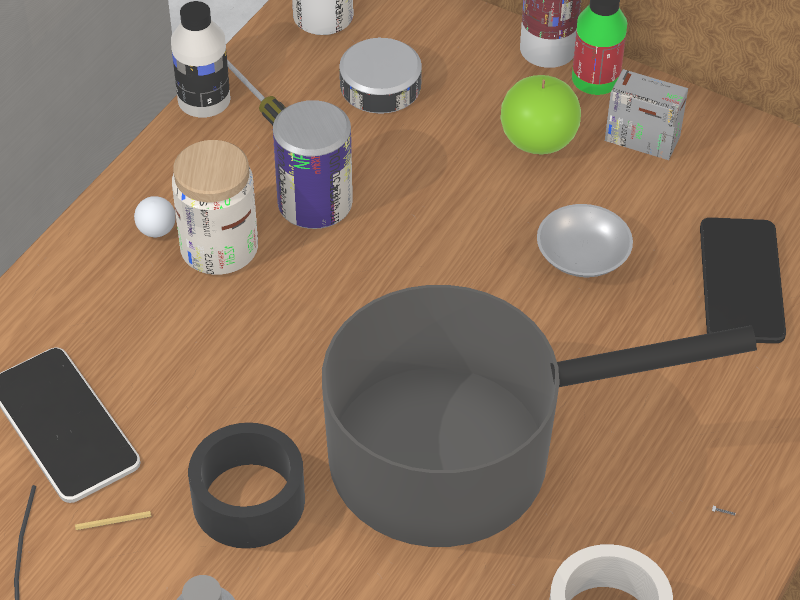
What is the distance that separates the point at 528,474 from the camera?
5.176 feet

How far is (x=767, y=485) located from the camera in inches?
64.84

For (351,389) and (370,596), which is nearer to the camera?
(370,596)

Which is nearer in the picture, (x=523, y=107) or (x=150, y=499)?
(x=150, y=499)

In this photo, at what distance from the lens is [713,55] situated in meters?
1.930

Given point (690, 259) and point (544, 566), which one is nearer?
point (544, 566)

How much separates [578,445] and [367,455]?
0.234 metres

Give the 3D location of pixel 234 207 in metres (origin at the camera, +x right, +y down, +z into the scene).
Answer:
(-0.152, -0.085, 1.730)

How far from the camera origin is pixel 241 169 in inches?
68.01

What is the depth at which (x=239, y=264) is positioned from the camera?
1791 mm

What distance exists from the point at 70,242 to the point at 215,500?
37.4cm

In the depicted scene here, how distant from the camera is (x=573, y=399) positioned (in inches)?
67.17

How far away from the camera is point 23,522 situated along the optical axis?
5.294 feet

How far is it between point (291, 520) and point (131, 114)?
95.6 cm

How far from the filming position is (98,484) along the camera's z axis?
1635mm

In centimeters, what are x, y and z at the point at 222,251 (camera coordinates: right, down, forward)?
(-16.7, -4.6, 176.8)

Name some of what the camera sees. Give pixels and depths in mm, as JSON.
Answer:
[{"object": "jar", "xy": [215, 207], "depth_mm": 1722}, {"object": "pot", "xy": [459, 408], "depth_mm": 1694}]

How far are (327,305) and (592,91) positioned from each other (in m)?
0.394
